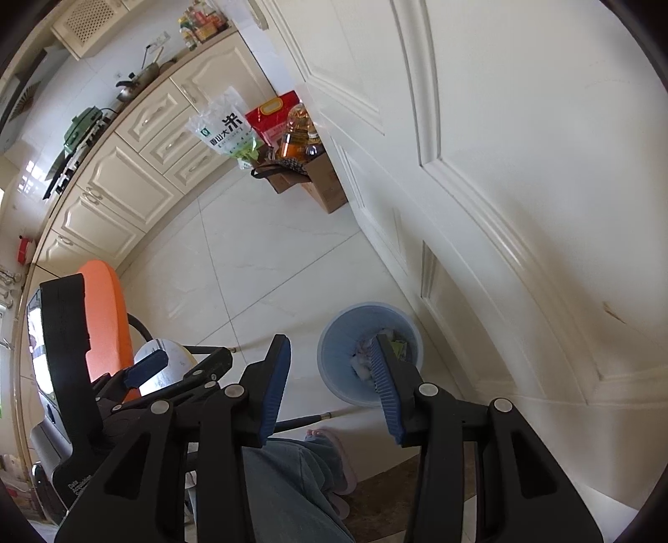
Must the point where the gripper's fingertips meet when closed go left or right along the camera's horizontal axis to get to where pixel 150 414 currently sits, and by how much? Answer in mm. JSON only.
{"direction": "left", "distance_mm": 57}

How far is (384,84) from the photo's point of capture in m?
0.183

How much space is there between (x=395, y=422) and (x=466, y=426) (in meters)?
0.023

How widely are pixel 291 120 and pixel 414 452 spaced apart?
1.259m

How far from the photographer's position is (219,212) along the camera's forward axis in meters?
1.335

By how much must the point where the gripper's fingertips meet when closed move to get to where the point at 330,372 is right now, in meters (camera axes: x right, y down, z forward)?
(0.001, 0.205, 0.489)

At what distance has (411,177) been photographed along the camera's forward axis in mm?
271

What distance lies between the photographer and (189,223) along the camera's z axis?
1.403 m

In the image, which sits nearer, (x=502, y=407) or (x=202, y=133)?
(x=502, y=407)

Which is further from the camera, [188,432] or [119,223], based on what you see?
[119,223]

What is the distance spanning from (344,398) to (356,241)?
620mm

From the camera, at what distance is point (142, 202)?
1.286 metres

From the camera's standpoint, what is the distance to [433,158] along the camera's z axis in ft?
0.673

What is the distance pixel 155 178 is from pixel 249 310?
1056mm

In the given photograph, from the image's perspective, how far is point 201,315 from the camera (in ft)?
3.686

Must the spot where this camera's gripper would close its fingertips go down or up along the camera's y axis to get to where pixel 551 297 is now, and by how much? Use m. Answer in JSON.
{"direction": "up", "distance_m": 0.022}

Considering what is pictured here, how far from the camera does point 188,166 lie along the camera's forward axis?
4.224 feet

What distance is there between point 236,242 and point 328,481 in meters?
1.091

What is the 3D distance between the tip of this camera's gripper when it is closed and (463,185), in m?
0.169

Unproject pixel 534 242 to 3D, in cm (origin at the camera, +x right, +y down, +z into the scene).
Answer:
(14.2, -2.4, 13.6)

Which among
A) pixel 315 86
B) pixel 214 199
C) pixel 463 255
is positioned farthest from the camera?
pixel 214 199

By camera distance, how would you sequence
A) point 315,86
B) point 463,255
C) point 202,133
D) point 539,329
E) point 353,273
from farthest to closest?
point 202,133, point 353,273, point 315,86, point 463,255, point 539,329

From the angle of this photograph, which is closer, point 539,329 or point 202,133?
point 539,329

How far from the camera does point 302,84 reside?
1.319ft

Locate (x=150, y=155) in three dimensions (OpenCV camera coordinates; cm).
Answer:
(-103.3, -70.0, 109.5)

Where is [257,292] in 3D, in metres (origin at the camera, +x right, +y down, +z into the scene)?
(-0.308, 0.066, 1.061)

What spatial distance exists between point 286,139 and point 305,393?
950mm
